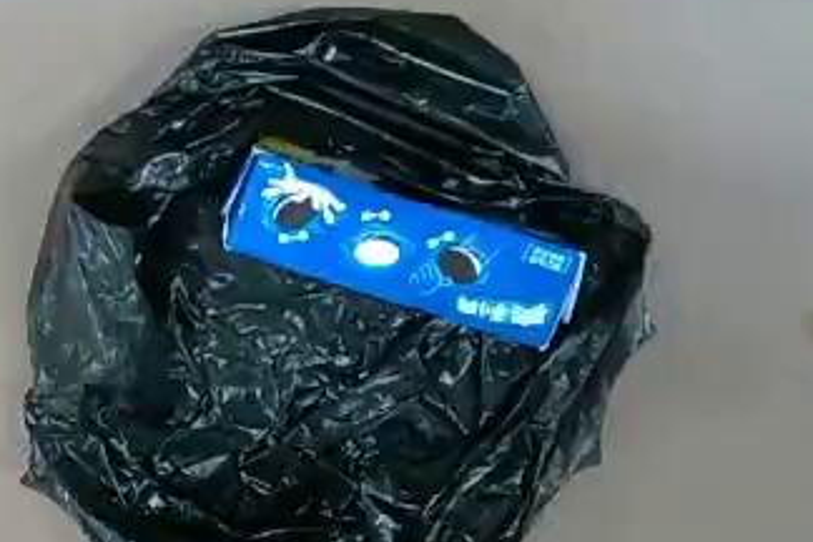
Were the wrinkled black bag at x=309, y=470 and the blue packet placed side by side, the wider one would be the wrinkled black bag.
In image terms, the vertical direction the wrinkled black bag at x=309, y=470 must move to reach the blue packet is up.
